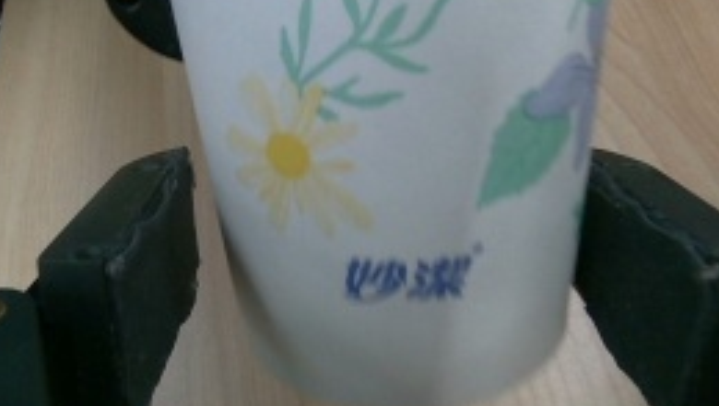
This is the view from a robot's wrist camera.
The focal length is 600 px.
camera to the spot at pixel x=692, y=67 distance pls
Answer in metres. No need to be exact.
0.21m from the camera.
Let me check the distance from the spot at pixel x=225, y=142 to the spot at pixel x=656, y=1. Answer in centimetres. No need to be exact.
~22cm
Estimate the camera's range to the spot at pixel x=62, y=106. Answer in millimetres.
239mm, roughly.
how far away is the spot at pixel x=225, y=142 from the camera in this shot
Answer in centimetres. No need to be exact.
7cm or so.
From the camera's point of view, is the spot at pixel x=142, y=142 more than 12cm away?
Yes.
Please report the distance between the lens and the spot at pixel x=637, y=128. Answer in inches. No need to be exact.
The spot at pixel x=637, y=128 sits about 8in away.
